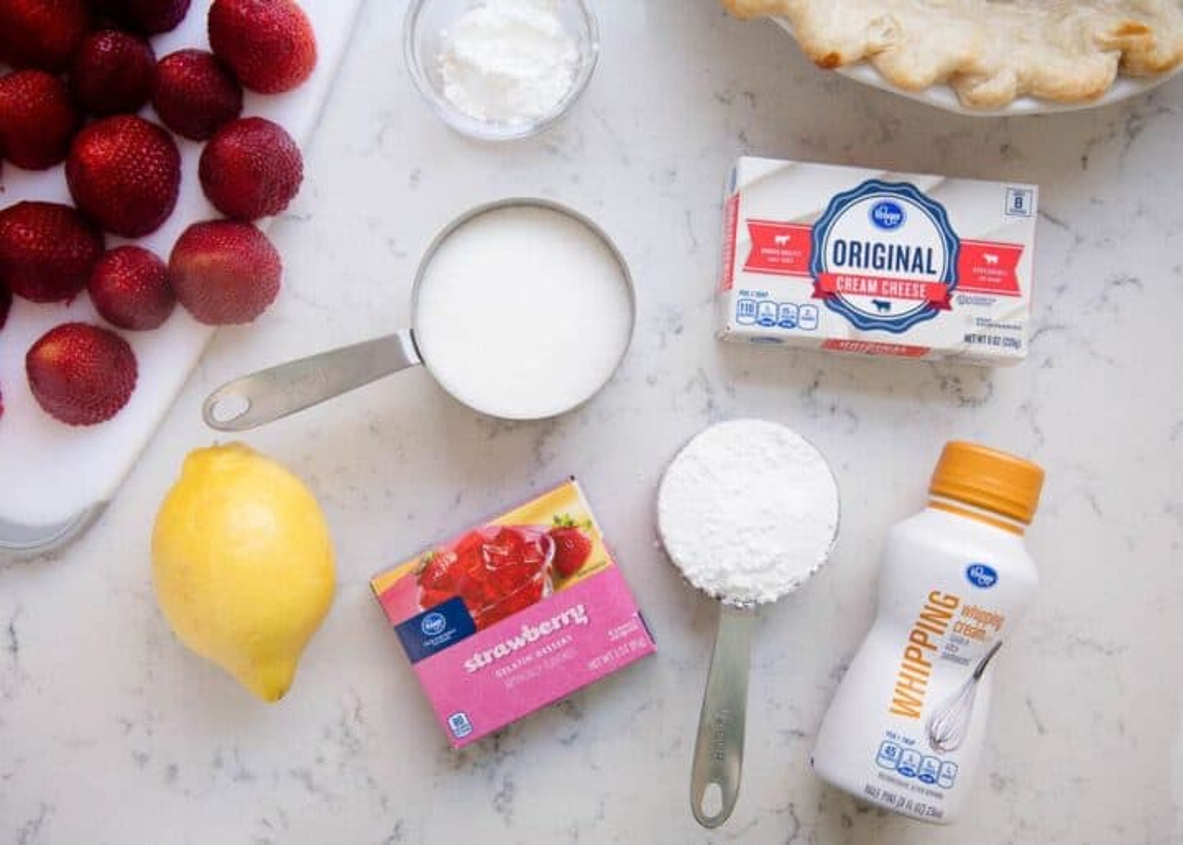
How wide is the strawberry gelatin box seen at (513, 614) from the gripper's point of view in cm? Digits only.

8.7

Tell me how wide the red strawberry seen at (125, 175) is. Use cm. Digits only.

4.3

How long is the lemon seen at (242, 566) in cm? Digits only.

9.5

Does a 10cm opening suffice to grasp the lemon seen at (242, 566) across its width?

Yes.

